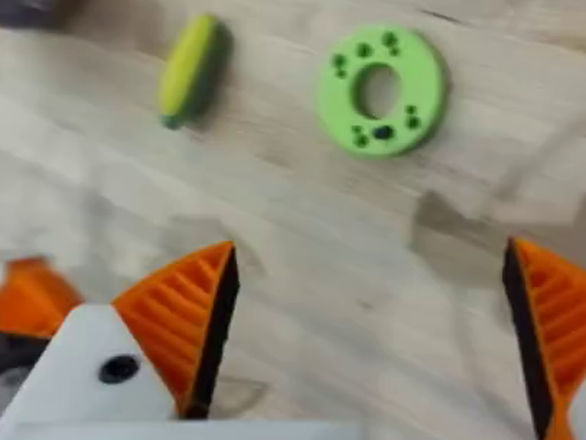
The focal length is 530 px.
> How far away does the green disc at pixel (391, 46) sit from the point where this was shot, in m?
Approx. 0.347 metres
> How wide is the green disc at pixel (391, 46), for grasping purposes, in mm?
Approx. 89 millimetres
